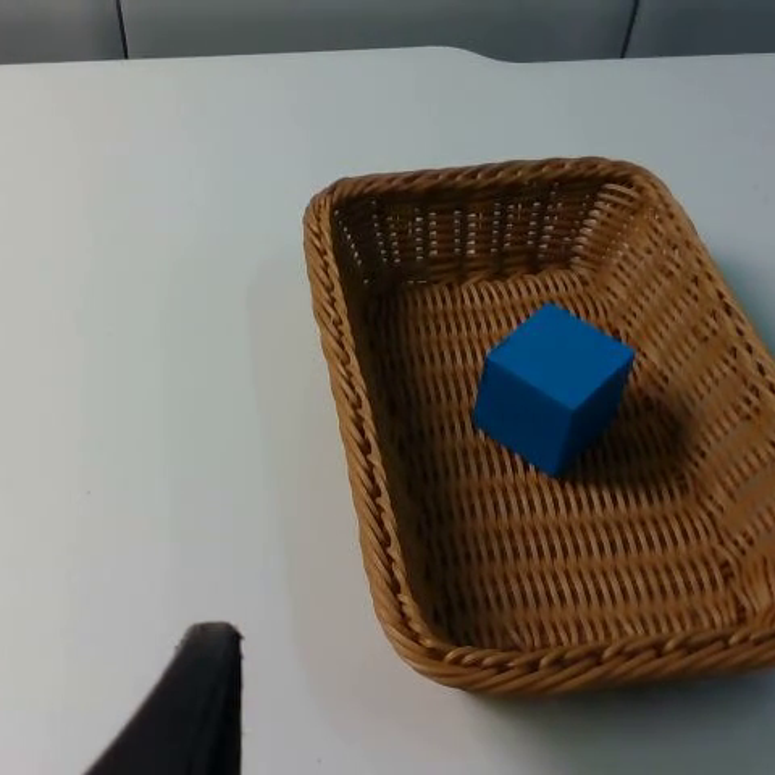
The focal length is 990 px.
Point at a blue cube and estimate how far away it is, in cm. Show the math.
Location: (552, 388)
Opposite edges: (511, 451), (588, 323)
Apparent span = sqrt((588 - 511)^2 + (451 - 323)^2) = 149 px
Actual span ≈ 7.1 cm
Depth = focal length * actual span / apparent span = 990 * 7.1 / 149 = 47.2 cm
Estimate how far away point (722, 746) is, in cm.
40.3
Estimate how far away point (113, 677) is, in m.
0.426
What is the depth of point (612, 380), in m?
0.453
